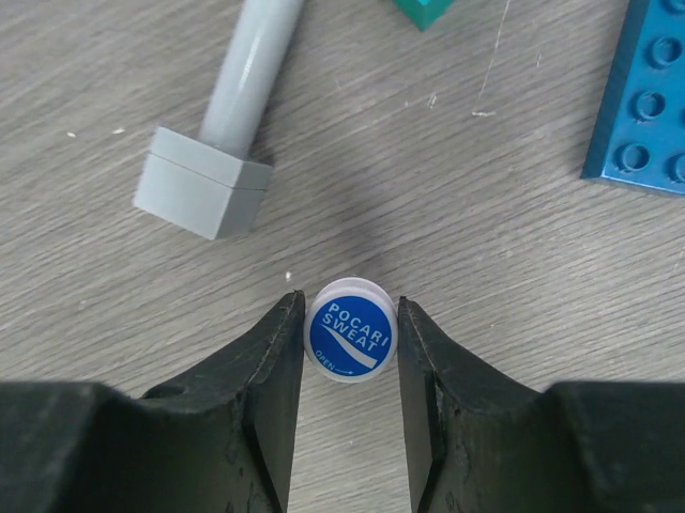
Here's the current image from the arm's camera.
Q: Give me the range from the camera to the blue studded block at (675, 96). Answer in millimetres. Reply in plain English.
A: The distance between the lens and the blue studded block at (675, 96) is 137 mm.
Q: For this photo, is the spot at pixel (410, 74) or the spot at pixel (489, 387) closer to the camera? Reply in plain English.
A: Between the spot at pixel (489, 387) and the spot at pixel (410, 74), the nearer to the camera turns out to be the spot at pixel (489, 387).
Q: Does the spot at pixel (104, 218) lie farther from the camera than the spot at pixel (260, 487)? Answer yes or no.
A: Yes
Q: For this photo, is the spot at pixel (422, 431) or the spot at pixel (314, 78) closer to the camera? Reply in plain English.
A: For the spot at pixel (422, 431) versus the spot at pixel (314, 78), closer to the camera is the spot at pixel (422, 431).
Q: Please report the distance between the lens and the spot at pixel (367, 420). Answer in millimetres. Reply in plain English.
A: The z-distance from the camera to the spot at pixel (367, 420) is 188 mm.
